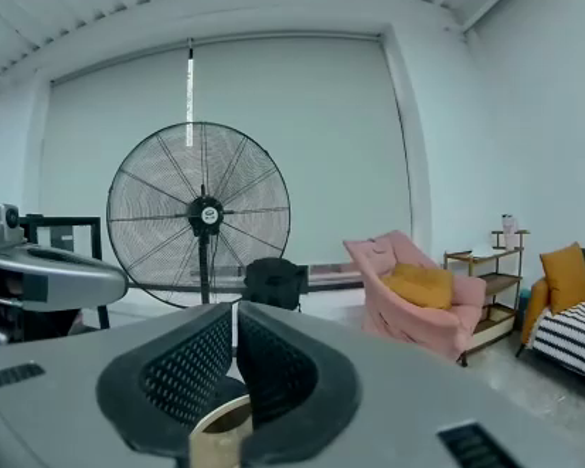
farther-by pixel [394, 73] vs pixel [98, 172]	0.26 metres
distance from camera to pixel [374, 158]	1.66 metres
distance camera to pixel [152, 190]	0.75 metres
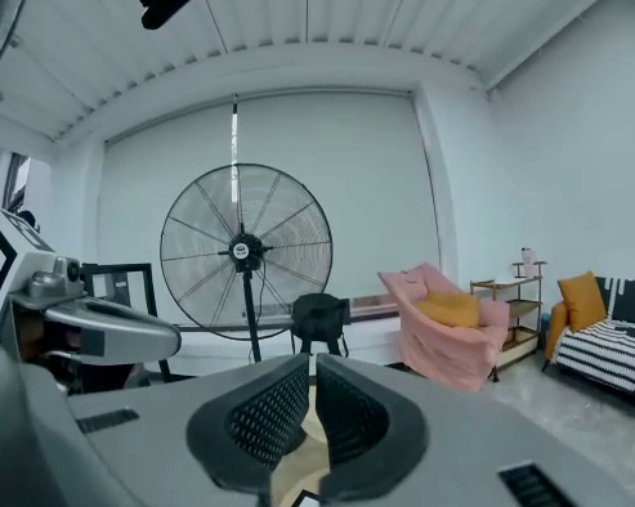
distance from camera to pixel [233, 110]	1.58 metres
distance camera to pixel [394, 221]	1.61 metres
